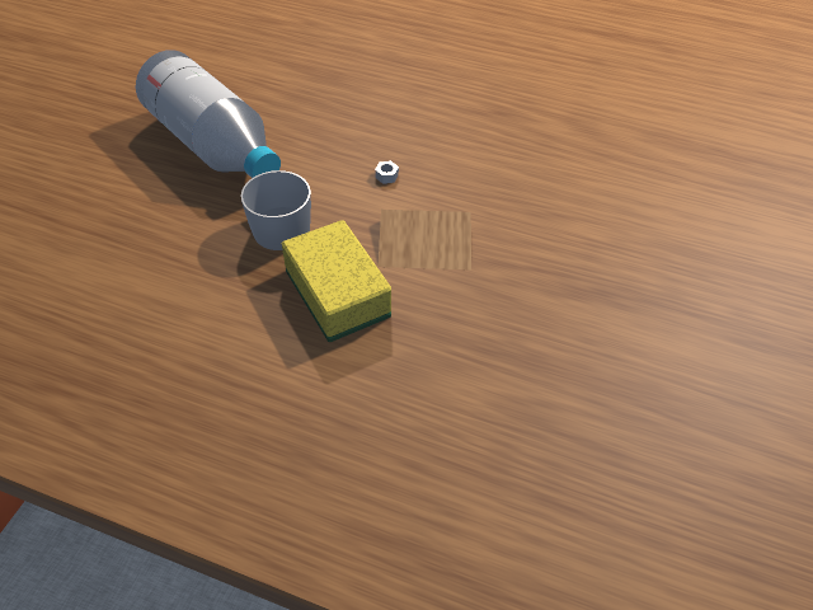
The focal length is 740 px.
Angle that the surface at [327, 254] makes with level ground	0°
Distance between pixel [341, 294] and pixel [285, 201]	0.14 m
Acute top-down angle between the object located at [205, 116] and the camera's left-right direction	48°
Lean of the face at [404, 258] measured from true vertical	77°
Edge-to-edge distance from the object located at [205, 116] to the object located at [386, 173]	0.09 m
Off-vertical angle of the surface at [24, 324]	90°
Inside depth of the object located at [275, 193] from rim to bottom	0.04 m
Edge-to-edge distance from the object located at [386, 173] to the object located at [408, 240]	0.05 m
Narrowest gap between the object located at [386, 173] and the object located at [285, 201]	0.08 m
